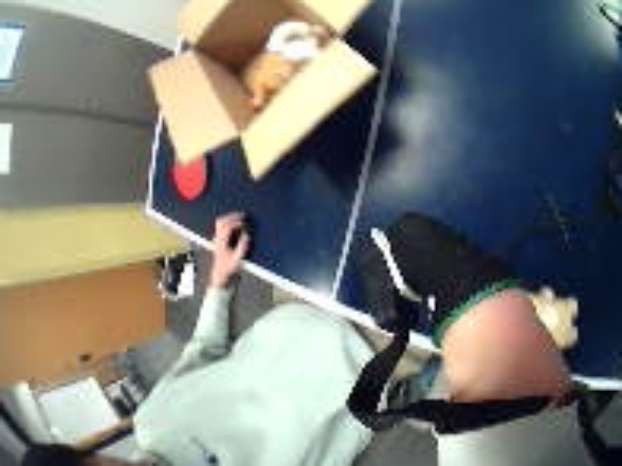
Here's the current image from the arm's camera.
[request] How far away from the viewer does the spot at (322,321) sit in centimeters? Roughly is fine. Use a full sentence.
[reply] The distance between the lens and the spot at (322,321) is 57 cm.
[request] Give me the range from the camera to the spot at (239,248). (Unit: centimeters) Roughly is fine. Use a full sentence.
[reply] The spot at (239,248) has a depth from the camera of 56 cm.
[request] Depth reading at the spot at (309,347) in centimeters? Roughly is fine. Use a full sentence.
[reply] The photo places the spot at (309,347) at a depth of 50 cm.
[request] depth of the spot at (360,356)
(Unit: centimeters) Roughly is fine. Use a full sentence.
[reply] The spot at (360,356) appears at a camera distance of 49 cm.
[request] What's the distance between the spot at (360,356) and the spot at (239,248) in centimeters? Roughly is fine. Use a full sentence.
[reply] Between the spot at (360,356) and the spot at (239,248), the distance is 36 cm.
